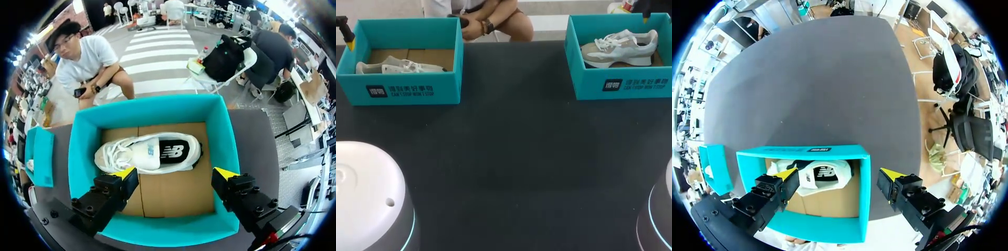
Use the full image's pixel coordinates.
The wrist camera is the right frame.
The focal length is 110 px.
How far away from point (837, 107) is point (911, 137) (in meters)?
0.27

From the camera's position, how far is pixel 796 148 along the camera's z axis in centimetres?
30.4

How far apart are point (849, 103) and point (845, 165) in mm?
188

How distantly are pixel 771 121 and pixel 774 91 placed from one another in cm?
11.8

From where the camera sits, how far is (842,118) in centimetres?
34.2

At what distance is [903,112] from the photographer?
0.33 m

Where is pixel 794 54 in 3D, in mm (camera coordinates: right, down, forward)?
(-189, -309, 362)

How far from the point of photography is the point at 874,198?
1.074ft

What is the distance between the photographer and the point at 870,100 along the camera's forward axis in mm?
338

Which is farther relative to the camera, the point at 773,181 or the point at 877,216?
the point at 877,216

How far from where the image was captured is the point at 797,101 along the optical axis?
35.4 cm

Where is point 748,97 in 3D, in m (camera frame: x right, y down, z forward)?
(-0.419, -0.142, 0.374)

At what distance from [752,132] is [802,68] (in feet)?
1.09

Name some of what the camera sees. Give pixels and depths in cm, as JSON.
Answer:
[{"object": "shoe", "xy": [823, 175], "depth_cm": 29.1}]

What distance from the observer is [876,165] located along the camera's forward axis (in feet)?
1.09

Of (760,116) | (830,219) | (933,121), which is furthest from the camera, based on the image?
(933,121)

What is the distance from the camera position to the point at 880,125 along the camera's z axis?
0.33 metres

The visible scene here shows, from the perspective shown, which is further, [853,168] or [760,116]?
[760,116]
